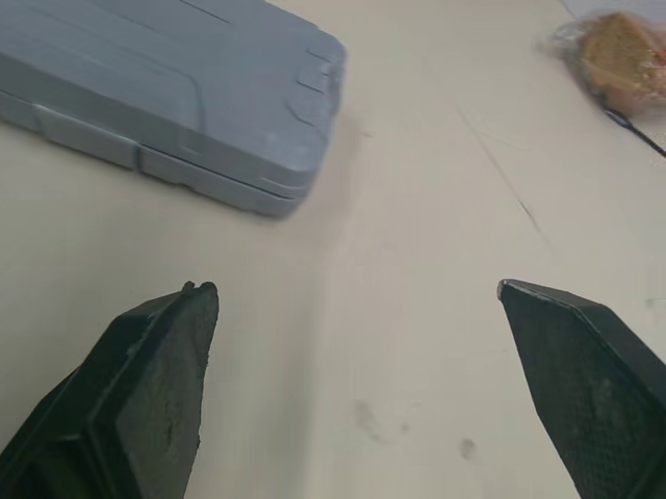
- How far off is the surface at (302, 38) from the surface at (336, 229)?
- About 10.7 cm.
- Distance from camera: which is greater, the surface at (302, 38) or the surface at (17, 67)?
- The surface at (302, 38).
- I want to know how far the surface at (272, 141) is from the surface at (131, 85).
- About 5.8 cm.
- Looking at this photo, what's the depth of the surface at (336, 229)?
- About 22.5 cm.
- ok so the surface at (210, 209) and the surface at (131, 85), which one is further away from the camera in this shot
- The surface at (210, 209).
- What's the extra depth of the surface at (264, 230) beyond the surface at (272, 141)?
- About 2.9 cm.
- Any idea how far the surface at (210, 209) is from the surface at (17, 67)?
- About 8.8 cm.
